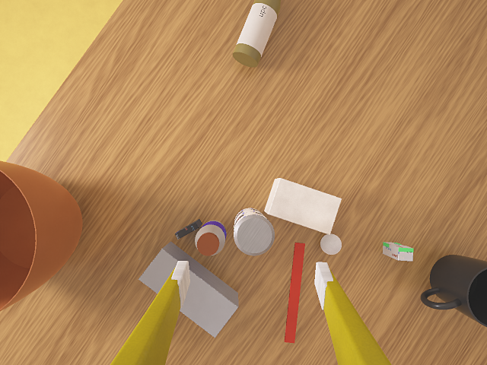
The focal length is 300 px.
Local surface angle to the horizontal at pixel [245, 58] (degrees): 89 degrees
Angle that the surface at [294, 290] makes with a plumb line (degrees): 89 degrees
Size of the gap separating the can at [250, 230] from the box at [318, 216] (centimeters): 0.6 centimeters
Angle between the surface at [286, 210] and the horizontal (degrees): 0 degrees
